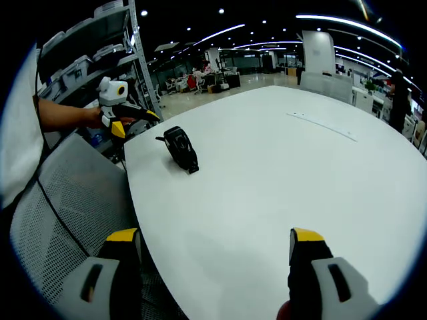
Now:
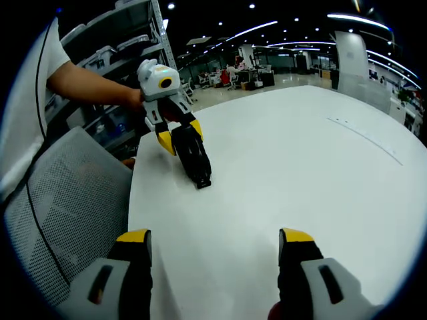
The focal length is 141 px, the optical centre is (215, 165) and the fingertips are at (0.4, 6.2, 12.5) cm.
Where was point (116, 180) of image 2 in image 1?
[114, 181]
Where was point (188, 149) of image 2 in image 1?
[181, 144]
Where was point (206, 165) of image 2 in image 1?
[194, 157]
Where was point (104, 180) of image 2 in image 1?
[104, 181]
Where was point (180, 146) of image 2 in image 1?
[173, 144]
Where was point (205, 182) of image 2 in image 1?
[195, 168]
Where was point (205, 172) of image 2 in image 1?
[194, 162]
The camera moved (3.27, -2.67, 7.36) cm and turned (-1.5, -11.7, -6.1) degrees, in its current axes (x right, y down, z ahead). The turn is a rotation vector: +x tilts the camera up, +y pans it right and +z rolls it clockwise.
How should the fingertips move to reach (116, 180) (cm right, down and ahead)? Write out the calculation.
Same point in image 1: (114, 181)
Lens distortion: large, but it has little effect on this depth
With the camera's turn undone = (114, 181) rotated by (1.5, 11.7, 6.1) degrees = (152, 168)
Disparity in x = 152 − 116 = 36 px
Pixels from centre = 152 − 215 = -63 px
Depth = (focal length × move right − pixels from centre × move ahead) ÷ disparity = (141 × 3.27 − (-63) × 7.36) ÷ 36 = (461.07 − (-463.68)) ÷ 36 = 924.75 ÷ 36 = 25.7 cm
Right of the camera ≈ -22.2 cm
Down from the camera ≈ 3.3 cm
From the fingertips = (right, down, depth) − fingertips = (-22.2, 3.3, 25.7) − (0.4, 6.2, 12.5) = (-22.6, -2.9, 13.2) cm
Between the fingers? no
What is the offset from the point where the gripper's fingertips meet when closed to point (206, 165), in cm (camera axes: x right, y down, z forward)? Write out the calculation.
Same point in image 1: (194, 157)
Lens distortion: small
With the camera's turn undone = (194, 157) rotated by (1.5, 11.7, 6.1) degrees = (224, 153)
Disparity in x = 224 − 206 = 18 px
Pixels from centre = 224 − 215 = 9 px
Depth = (focal length × move right − pixels from centre × move ahead) ÷ disparity = (141 × 3.27 − 9 × 7.36) ÷ 18 = (461.07 − 66.24) ÷ 18 = 394.83 ÷ 18 = 21.9 cm
Right of the camera = (x − centre x) × depth ÷ focal length = (206 − 215) × 21.9 ÷ 141 = -1.4 cm
Down from the camera = (y − centre y) × depth ÷ focal length = (165 − 165) × 21.9 ÷ 141 = 0.0 cm
From the fingertips = (right, down, depth) − fingertips = (-1.4, 0.0, 21.9) − (0.4, 6.2, 12.5) = (-1.8, -6.2, 9.4) cm
Between the fingers? no
